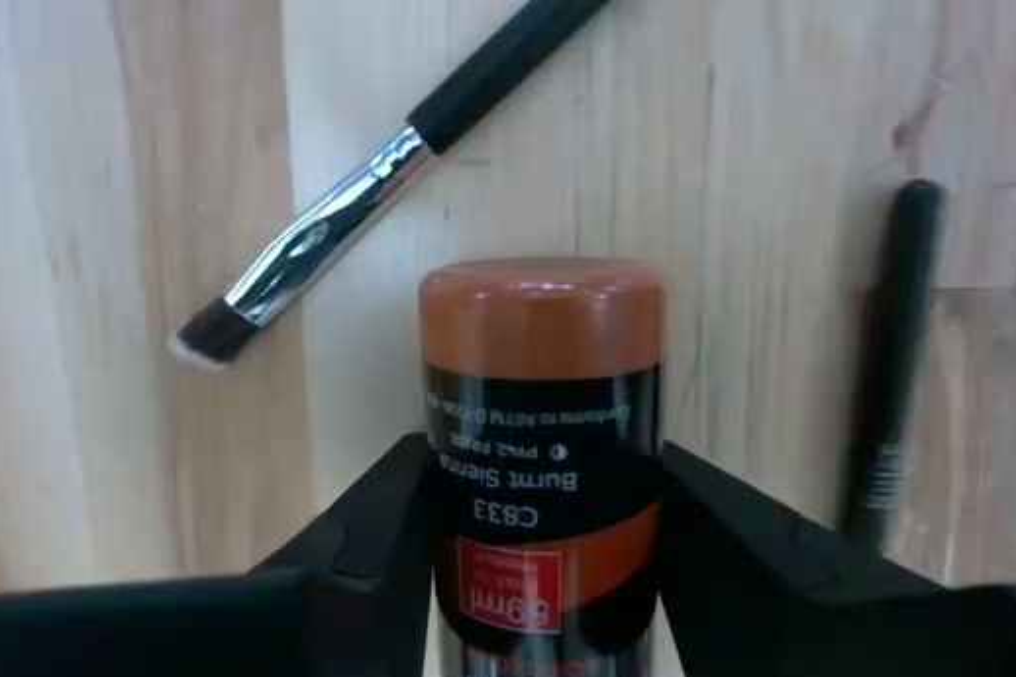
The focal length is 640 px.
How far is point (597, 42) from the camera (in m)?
0.089
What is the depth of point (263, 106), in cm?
9.3
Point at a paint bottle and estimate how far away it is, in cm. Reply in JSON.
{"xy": [540, 326], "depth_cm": 7.3}
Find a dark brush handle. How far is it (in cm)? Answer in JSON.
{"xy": [479, 99], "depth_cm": 8.9}
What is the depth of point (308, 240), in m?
0.096
